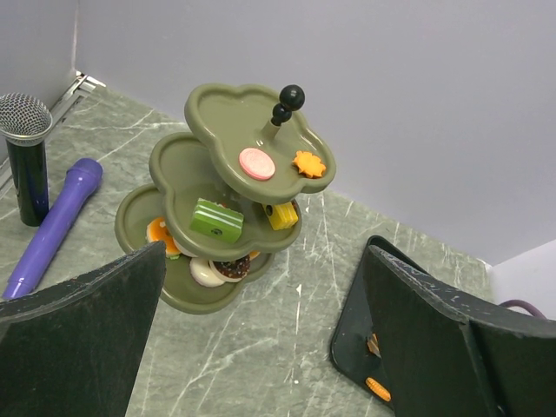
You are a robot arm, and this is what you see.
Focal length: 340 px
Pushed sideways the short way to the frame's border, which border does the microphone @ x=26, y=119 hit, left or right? left
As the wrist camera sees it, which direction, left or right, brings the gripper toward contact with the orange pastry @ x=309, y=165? right
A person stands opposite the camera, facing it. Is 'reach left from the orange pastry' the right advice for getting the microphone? no
